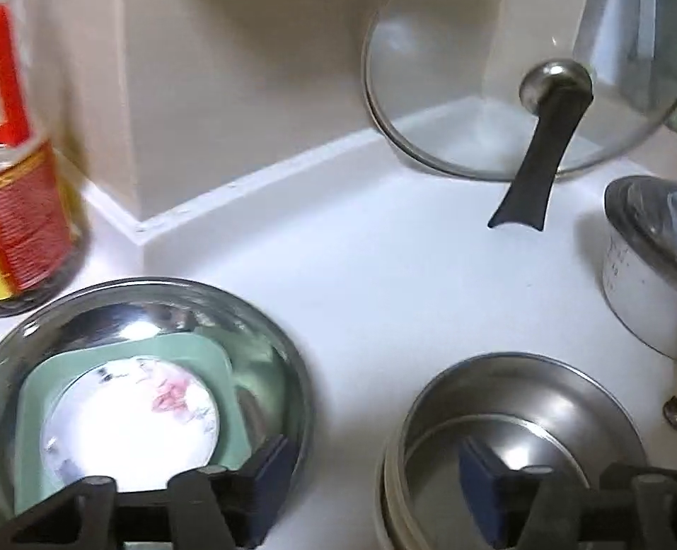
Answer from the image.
### If I'm looking through this camera, how far away is the small white plate at (x=129, y=414)? No need to be exact.
The small white plate at (x=129, y=414) has a depth from the camera of 0.29m.

### How far into the scene is the deeper steel bowl at (x=514, y=428), counting from the camera? No need to be exact.
The distance between the lens and the deeper steel bowl at (x=514, y=428) is 0.25m.

### The spot at (x=49, y=430) and the spot at (x=44, y=256): how much farther off is the second one? No need to be exact.
In this image, the spot at (x=44, y=256) is behind the spot at (x=49, y=430) by roughly 0.09m.

### Hey, which is nearer the camera, the spot at (x=238, y=189) or the pale green square dish at (x=36, y=422)?
Of the spot at (x=238, y=189) and the pale green square dish at (x=36, y=422), the camera is closer to the pale green square dish at (x=36, y=422).

### Camera distance of the spot at (x=649, y=440)? No need to be exact.
The spot at (x=649, y=440) has a depth from the camera of 0.31m.

### Are the camera and the spot at (x=238, y=365) separated by more than 0.2m? Yes or no?
Yes

### For this image, determine the depth of the spot at (x=345, y=480). No need to be exact.
Measured from the camera, the spot at (x=345, y=480) is 0.28m away.

